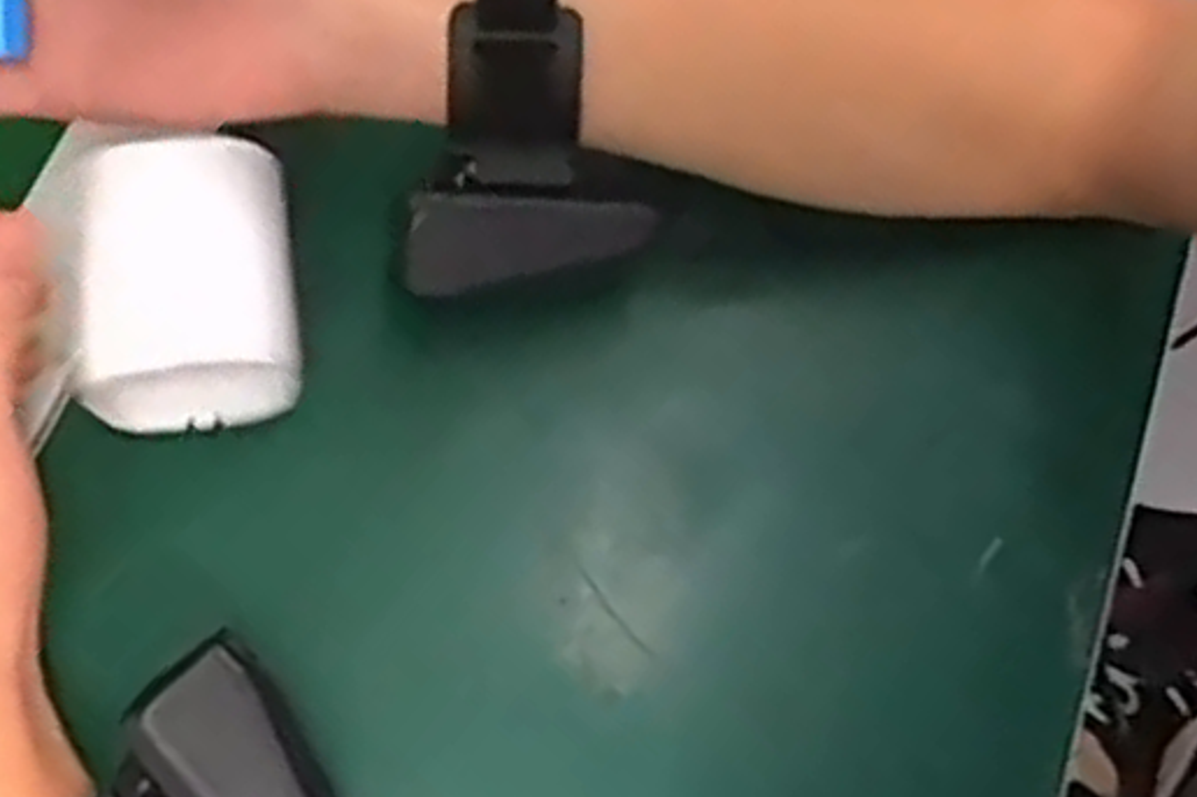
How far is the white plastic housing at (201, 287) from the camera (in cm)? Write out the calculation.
Edge pixels: (182, 136), (182, 436)
Actual span ≈ 8.2 cm
Apparent span = 436 - 136 = 300 px
Focal length ≈ 1460 px
Distance from the camera = focal length × actual span / apparent span = 1460 × 8.2 / 300 = 39.9 cm
